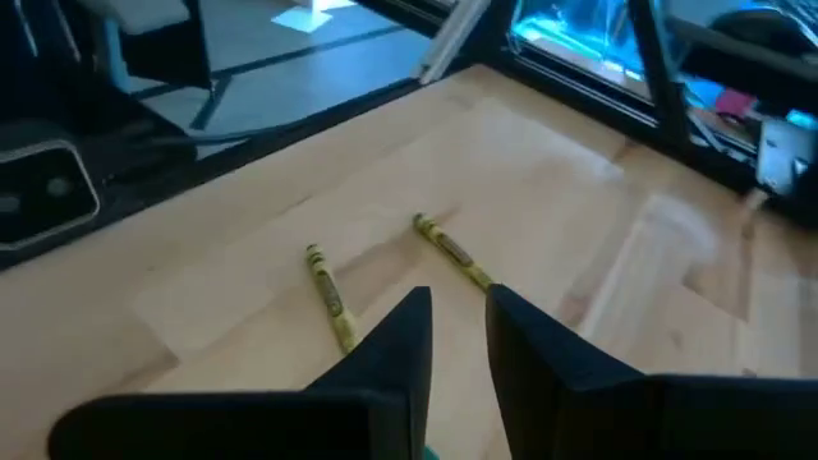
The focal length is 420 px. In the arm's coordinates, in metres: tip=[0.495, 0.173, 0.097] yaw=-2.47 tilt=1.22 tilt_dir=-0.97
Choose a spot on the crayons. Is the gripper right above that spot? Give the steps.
Crayons: at (330, 294)
Spot straight below the gripper: (393, 446)
Error right in the image: about -0.036 m
Error up in the image: about 0.068 m
Image right, in the arm's axes = (cos(yaw), sin(yaw)) = (cos(-2.47), sin(-2.47)) = (-0.783, -0.622)
Image up, in the arm's axes = (-sin(yaw), cos(yaw)) = (0.622, -0.783)
Move = error right * image right + error up * image up = -0.036 * (-0.783, -0.622) + 0.068 * (0.622, -0.783) = (0.070, -0.031) m
Goal = tip + move = (0.495, 0.173) + (0.070, -0.031) = (0.565, 0.142) m
Distance to move = sqrt(0.070^2 + (-0.031)^2) = 0.077 m
Lined up (within 0.02 m)? 0.077 >= 0.02, so no
